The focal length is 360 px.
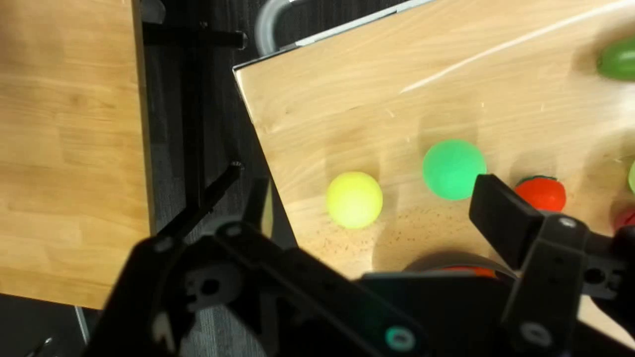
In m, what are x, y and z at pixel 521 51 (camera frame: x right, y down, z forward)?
(0.193, -0.123, 0.348)

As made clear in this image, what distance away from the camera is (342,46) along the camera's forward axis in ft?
1.22

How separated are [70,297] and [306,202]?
0.50m

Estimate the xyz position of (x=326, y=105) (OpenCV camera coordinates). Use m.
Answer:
(0.009, -0.081, 0.392)

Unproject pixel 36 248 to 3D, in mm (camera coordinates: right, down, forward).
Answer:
(-471, 115, 610)

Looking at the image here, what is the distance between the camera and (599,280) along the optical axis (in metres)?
0.11

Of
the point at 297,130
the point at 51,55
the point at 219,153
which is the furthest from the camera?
the point at 219,153

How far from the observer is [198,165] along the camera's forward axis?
101.8cm

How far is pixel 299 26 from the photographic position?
116.1 cm

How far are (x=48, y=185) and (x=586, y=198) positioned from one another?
726 millimetres

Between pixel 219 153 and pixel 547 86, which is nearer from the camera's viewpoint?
pixel 547 86

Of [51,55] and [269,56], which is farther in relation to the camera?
[51,55]

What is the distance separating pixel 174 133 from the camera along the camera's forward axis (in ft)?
4.29

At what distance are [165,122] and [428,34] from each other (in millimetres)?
1150

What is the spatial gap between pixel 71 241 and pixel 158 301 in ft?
2.09

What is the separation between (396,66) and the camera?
36.9 cm

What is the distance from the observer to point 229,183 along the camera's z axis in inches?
47.88

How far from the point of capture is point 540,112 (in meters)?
0.36

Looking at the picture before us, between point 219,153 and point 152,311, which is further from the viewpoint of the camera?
point 219,153

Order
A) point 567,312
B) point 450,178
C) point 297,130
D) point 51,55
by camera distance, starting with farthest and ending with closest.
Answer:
point 51,55 > point 297,130 > point 450,178 > point 567,312

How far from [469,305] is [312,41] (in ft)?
1.12

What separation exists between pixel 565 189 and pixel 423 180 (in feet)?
0.47

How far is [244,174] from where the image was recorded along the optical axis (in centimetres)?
130.8
